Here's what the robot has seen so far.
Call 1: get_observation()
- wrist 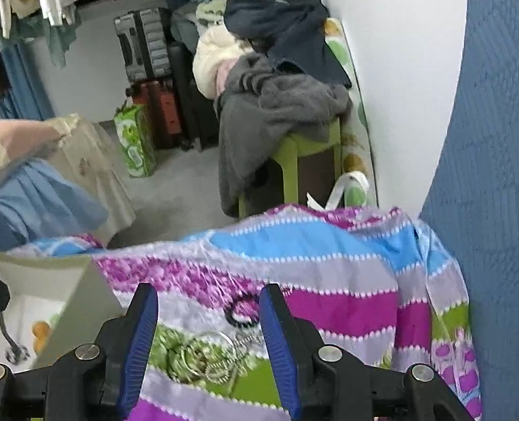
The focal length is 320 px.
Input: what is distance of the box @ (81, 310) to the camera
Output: Approx. 309 millimeters
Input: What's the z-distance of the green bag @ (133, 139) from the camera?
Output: Approx. 1472 millimeters
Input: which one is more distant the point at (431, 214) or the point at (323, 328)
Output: The point at (431, 214)
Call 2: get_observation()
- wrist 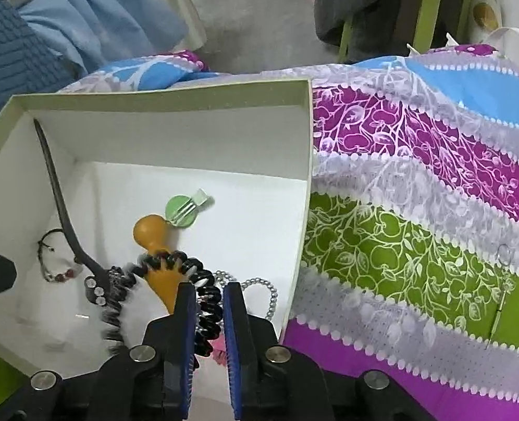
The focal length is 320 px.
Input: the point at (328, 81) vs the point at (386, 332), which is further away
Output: The point at (328, 81)
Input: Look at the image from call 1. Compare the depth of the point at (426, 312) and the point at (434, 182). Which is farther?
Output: The point at (434, 182)
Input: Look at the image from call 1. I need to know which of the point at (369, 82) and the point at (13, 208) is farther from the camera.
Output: The point at (369, 82)
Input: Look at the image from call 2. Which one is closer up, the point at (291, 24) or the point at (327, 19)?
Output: The point at (327, 19)
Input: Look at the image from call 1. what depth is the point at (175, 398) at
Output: Approx. 304 millimeters
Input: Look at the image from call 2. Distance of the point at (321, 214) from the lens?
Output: Approx. 243 millimeters
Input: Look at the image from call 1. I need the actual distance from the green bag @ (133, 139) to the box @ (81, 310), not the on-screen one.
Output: Approx. 1323 millimeters
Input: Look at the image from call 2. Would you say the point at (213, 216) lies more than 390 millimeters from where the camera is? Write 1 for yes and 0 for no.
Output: 0
